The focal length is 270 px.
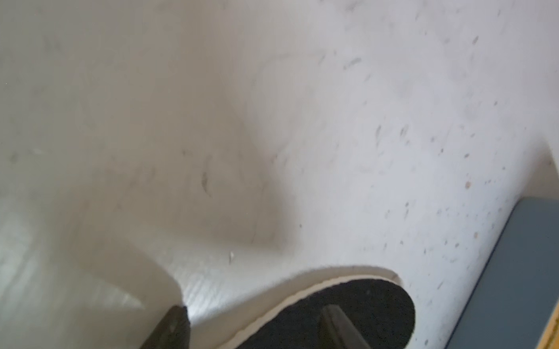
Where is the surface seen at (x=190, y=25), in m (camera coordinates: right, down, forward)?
(-0.027, -0.042, 0.077)

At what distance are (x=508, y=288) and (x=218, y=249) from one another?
229mm

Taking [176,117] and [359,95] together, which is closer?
[176,117]

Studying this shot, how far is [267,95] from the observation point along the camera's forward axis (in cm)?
9.5

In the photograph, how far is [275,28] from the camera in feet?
0.30

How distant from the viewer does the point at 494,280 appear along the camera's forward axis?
219mm

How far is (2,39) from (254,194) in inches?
3.15

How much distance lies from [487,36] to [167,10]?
0.18 m

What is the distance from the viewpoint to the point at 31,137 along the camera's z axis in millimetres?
62

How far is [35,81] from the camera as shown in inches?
2.38

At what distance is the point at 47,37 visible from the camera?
0.06 metres

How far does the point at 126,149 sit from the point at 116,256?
0.03 metres

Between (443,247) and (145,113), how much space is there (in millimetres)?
195

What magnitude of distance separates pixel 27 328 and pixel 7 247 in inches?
0.96

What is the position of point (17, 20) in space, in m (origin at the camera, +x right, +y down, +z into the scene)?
(-0.062, -0.034, 0.057)

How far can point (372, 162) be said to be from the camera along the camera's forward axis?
0.432ft

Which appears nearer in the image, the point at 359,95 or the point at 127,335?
the point at 127,335

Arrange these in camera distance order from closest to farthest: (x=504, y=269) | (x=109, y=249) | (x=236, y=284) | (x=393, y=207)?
(x=109, y=249) < (x=236, y=284) < (x=393, y=207) < (x=504, y=269)

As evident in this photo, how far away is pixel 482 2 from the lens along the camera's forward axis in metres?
0.15

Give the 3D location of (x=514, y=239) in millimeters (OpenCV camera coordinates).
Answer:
(179, 47, 222)

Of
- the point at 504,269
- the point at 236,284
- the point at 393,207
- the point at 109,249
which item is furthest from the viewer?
the point at 504,269

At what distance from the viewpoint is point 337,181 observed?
12.2 cm
